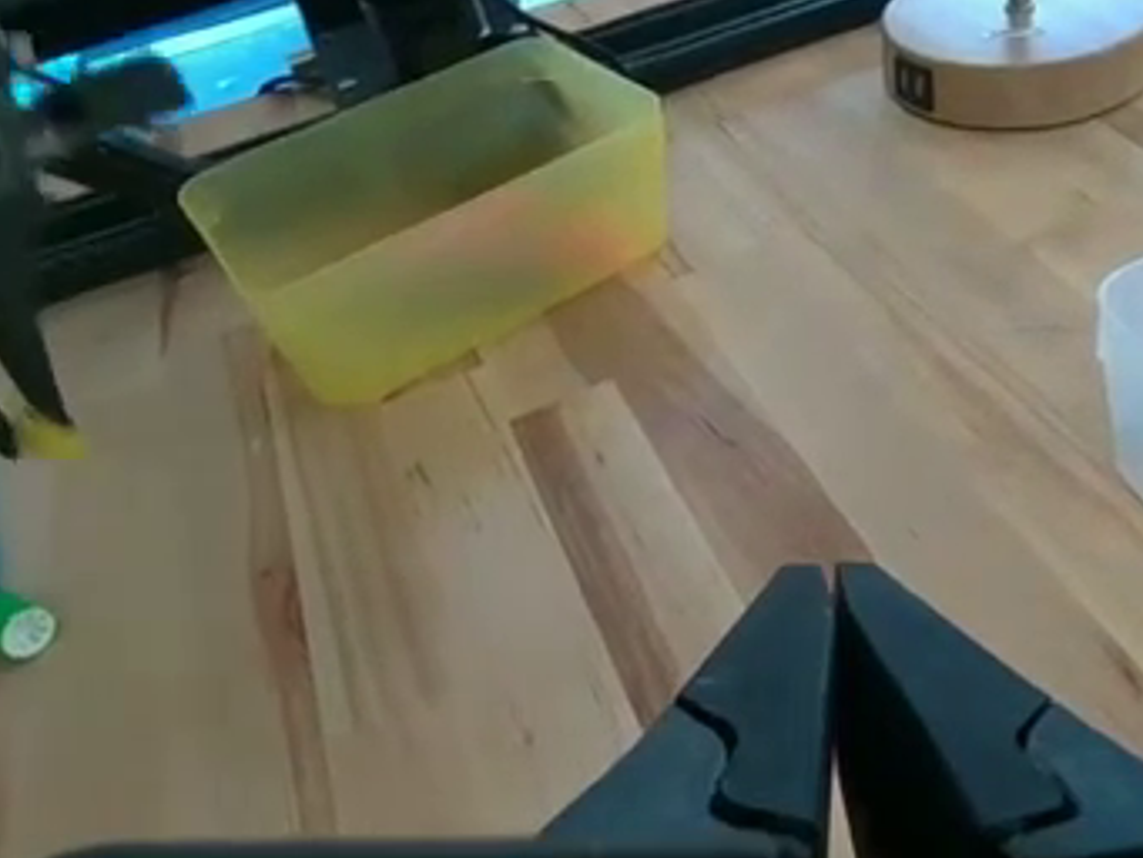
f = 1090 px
What is the distance between the camera and the yellow bin at pixel [373, 186]?
A: 20.4 in B: 3.2 in C: 11.0 in D: 5.9 in
A
Would you say the yellow bin at pixel [373, 186] is wider than 2.9 in?
A: Yes B: No
A
